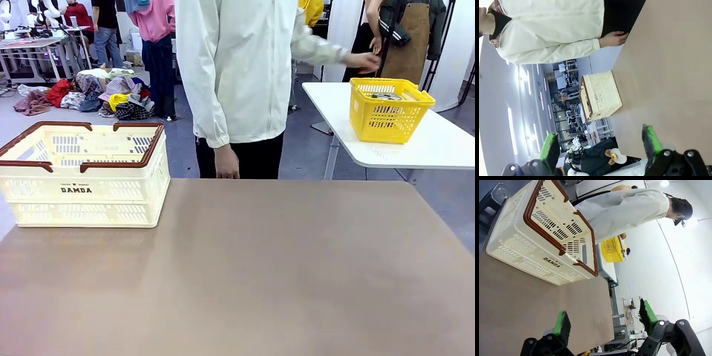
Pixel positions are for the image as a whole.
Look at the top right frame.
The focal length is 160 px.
> I want to know how far the Shopping basket at pixel x=597, y=95 is from the camera. Answer in feet.
Roughly 3.2 feet from the viewpoint.
> Depth of the point at x=656, y=45 from the viewer? Answer in feet.
1.8 feet from the camera.
> What distance separates the point at x=606, y=60 from the camera? Answer in feet.
Roughly 10.8 feet from the viewpoint.
> how far behind the point at x=563, y=33, depth-wise, is the point at x=501, y=65? Answer in feet.
8.7 feet more distance.
> Depth estimate for the point at x=499, y=155, please. Answer in feet.
It's about 7.3 feet away.
> How far does the point at x=565, y=109 lie from the point of view of this shot? Answer in feet.
About 16.1 feet.
> Depth to the point at x=678, y=110, please. Answer in feet.
Close to 1.6 feet.
